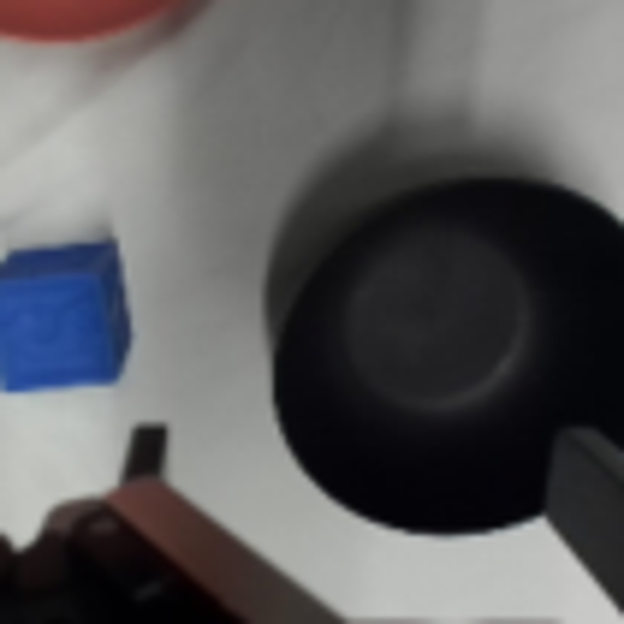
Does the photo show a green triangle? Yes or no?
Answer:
no
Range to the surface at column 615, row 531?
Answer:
0.130 m
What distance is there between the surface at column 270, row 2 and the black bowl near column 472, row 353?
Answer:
0.204 m
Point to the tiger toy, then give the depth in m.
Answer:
This image doesn't seem to have a tiger toy in it.
